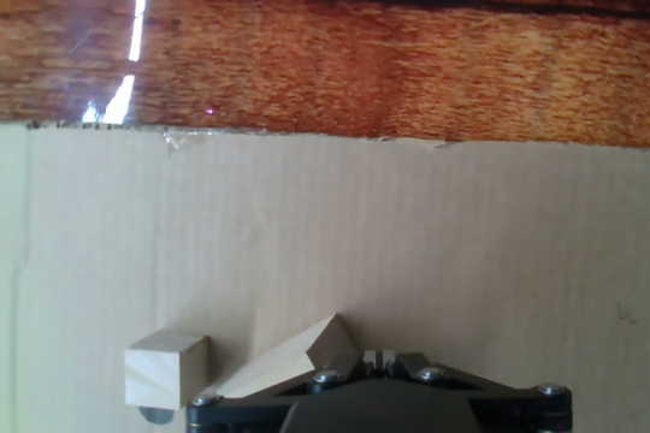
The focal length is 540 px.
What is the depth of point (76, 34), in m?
0.299
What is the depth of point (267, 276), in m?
0.289
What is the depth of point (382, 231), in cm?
28.0
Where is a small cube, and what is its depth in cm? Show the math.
Position in the image: (166, 366)
Opposite edges: (166, 332), (166, 408)
Apparent size = 408 - 332 = 76 px
Physical size ≈ 3.9 cm
Depth = focal length * physical size / apparent size = 540 * 3.9 / 76 = 27.7 cm
